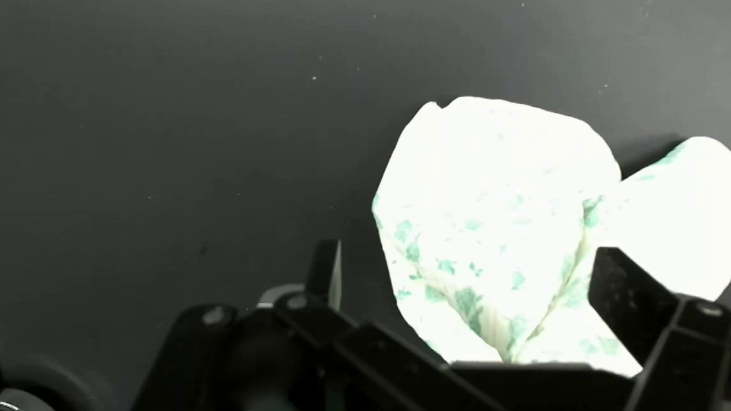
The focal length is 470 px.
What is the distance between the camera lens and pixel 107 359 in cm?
38.5

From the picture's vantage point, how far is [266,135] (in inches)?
12.32

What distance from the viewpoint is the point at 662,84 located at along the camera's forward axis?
0.27 meters

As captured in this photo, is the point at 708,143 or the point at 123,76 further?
the point at 123,76

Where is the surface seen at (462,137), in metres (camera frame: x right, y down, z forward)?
(0.060, -0.042, 0.289)

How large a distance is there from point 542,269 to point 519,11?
15.8 cm

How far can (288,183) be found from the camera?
0.32 meters

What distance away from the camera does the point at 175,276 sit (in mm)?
353

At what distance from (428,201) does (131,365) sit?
0.28 m

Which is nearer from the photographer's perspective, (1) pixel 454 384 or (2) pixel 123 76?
(1) pixel 454 384

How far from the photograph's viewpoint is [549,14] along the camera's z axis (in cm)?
26.7

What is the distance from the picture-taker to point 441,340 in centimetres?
33.0

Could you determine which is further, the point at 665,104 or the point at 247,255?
the point at 247,255

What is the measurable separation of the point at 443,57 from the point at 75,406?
408 millimetres

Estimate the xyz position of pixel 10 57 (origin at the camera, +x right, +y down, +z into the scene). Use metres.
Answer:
(-0.238, -0.100, 0.324)

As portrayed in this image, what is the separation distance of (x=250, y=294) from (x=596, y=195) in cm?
24.6

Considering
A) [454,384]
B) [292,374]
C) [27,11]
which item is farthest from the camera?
[27,11]

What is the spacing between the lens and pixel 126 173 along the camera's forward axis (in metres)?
0.34

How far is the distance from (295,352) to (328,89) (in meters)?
0.22

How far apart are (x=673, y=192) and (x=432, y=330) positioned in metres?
0.17

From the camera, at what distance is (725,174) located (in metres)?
0.26

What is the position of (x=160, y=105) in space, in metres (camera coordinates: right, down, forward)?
(-0.136, -0.067, 0.318)

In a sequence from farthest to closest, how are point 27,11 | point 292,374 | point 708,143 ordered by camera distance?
point 27,11 > point 708,143 > point 292,374
